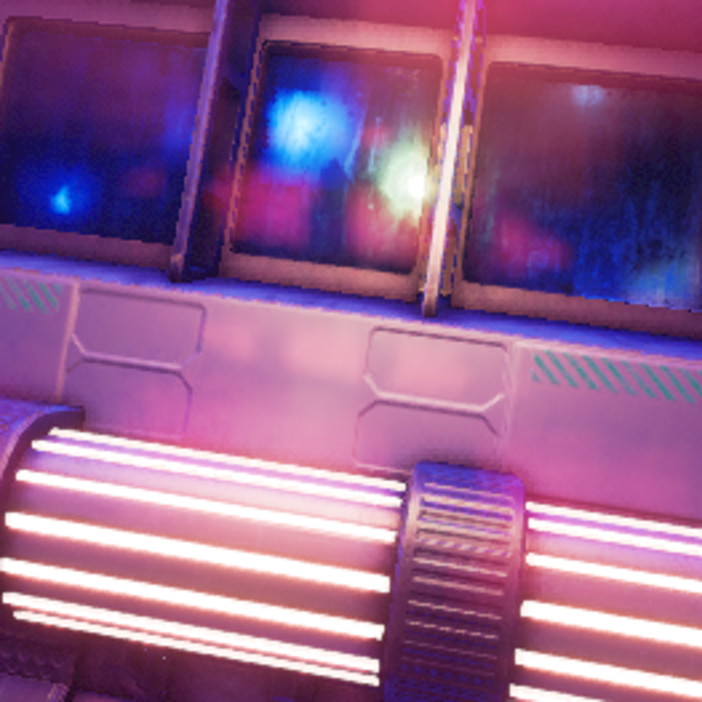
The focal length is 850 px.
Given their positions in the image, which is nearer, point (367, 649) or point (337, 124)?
point (367, 649)

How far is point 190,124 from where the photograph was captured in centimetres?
450

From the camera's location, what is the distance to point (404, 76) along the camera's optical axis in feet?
14.4

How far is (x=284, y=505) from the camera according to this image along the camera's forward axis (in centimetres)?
308

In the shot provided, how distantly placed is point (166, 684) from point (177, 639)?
88 cm

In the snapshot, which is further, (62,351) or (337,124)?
(337,124)

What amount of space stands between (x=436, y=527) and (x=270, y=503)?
60cm

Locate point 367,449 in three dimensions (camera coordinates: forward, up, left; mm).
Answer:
(3567, -397, -69)

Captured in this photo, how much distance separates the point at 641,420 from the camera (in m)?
3.45

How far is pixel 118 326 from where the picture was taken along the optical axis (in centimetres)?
373

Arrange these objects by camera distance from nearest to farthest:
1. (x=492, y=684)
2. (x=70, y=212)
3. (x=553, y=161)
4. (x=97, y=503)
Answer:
(x=492, y=684)
(x=97, y=503)
(x=553, y=161)
(x=70, y=212)

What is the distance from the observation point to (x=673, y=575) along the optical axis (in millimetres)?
2905

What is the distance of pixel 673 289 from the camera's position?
13.6 feet

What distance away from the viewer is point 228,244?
425 cm

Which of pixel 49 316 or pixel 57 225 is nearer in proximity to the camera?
pixel 49 316

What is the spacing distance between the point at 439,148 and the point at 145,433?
75.3 inches

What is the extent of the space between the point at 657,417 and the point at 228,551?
176 cm

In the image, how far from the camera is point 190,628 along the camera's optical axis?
3.12m

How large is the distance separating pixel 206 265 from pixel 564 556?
7.19ft

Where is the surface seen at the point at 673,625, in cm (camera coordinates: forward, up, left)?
(286, -89, -106)

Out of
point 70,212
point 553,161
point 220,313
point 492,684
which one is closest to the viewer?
point 492,684

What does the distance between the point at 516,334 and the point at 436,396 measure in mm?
418

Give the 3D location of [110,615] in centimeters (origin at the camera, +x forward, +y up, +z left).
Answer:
(315, -94, 86)
